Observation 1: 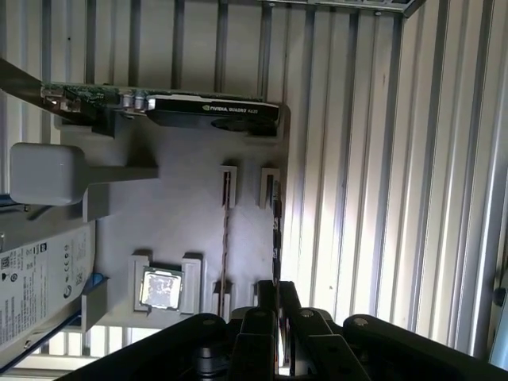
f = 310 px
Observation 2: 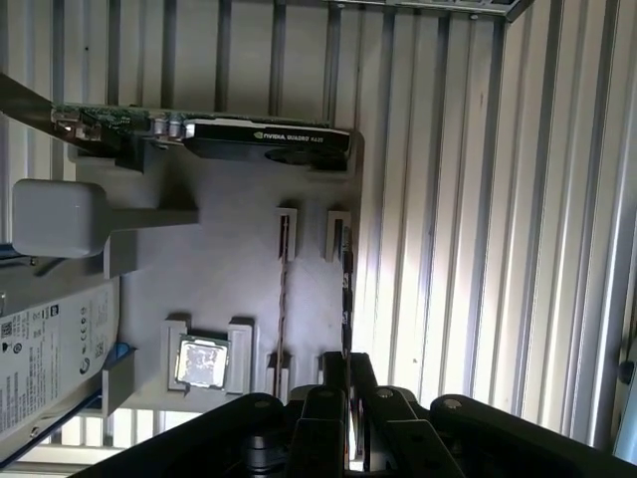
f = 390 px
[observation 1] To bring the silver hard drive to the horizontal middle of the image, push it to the right.
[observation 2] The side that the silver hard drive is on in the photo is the left.
